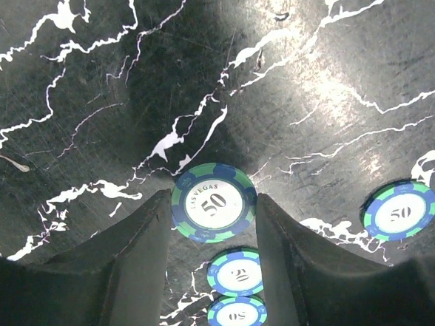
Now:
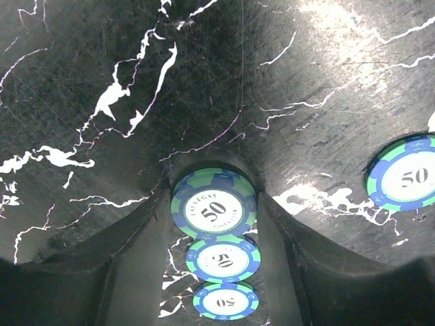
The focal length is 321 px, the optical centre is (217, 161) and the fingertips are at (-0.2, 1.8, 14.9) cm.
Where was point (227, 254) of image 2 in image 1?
[244, 269]
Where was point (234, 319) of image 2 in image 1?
out of view
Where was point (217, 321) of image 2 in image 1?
out of view
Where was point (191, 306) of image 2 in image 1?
[203, 325]
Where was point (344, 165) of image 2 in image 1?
[346, 202]
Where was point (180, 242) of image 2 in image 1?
[204, 266]
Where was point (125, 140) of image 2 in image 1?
[172, 177]
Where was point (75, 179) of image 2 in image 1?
[121, 209]
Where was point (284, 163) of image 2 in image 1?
[300, 200]
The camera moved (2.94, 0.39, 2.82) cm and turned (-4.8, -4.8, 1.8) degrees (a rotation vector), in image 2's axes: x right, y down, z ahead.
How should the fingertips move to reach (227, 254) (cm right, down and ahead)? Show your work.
Match in image 1: (244, 269)
Lens distortion: small
Corrected for the turn = (244, 269) rotated by (4.8, 4.8, -1.8) degrees = (273, 240)
Shift in x = 273 − 227 = 46 px
Pixels from centre = 273 − 217 = 56 px
Depth = (focal length × move right − pixels from centre × move ahead) / shift = (321 × 2.94 − 56 × 2.82) / 46 = (943.74 − 157.92) / 46 = 785.82 / 46 = 17.1 cm
Right of the camera = (x − centre x) × depth / focal length = (227 − 217) × 17.1 / 321 = 0.5 cm
Down from the camera = (y − centre y) × depth / focal length = (254 − 161) × 17.1 / 321 = 5.0 cm
Offset = (right, down, depth) − fingertips = (0.5, 5.0, 17.1) − (-0.2, 1.8, 14.9) = (0.7, 3.2, 2.2) cm
Between the fingers? no
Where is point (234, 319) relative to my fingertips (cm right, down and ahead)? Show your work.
Match in image 1: out of view, so can't triangulate
Estimated depth ≈ 21.1 cm
Right of the camera = (x − centre x) × depth / focal length = (234 − 217) × 21.1 / 321 = 1.1 cm
Down from the camera = (y − centre y) × depth / focal length = (319 − 161) × 21.1 / 321 = 10.4 cm
Offset = (right, down, depth) − fingertips = (1.1, 10.4, 21.1) − (-0.2, 1.8, 14.9) = (1.3, 8.6, 6.2) cm
Between the fingers? no
